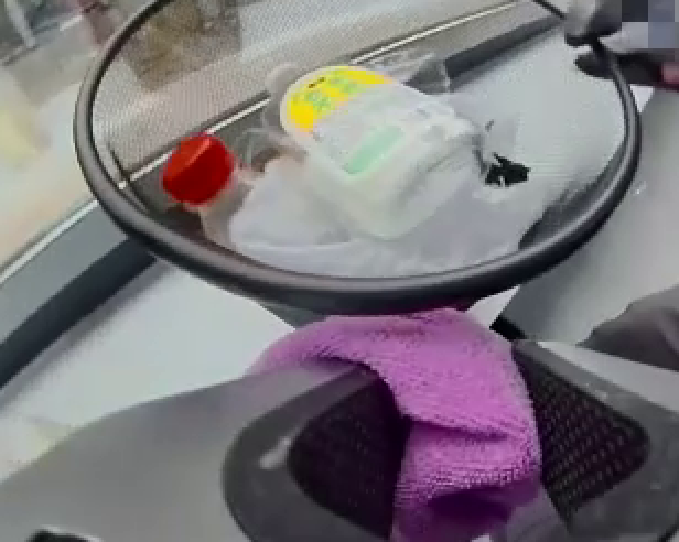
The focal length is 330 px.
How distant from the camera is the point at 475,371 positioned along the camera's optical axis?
0.092m

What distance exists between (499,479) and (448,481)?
0.047 ft

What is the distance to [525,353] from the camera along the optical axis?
0.092 m

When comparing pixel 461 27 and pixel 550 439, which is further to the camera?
pixel 461 27

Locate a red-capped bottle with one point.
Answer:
(195, 168)

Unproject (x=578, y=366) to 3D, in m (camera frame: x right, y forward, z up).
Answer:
(0.063, 0.078, -0.031)

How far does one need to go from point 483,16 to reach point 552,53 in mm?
164

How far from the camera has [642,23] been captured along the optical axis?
0.244ft

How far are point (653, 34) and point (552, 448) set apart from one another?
0.561 ft

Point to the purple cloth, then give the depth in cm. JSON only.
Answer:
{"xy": [424, 406], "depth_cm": 9.2}

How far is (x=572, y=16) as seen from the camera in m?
0.095

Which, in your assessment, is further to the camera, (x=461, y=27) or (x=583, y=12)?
(x=461, y=27)

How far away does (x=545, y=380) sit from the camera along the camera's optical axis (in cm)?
8.4

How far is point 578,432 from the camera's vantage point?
0.233ft

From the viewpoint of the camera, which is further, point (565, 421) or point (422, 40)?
point (422, 40)

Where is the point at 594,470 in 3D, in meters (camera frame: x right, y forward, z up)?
(0.057, 0.065, -0.055)

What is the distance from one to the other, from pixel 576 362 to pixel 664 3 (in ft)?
0.509

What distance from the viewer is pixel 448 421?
89 millimetres

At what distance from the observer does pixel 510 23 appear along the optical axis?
451mm
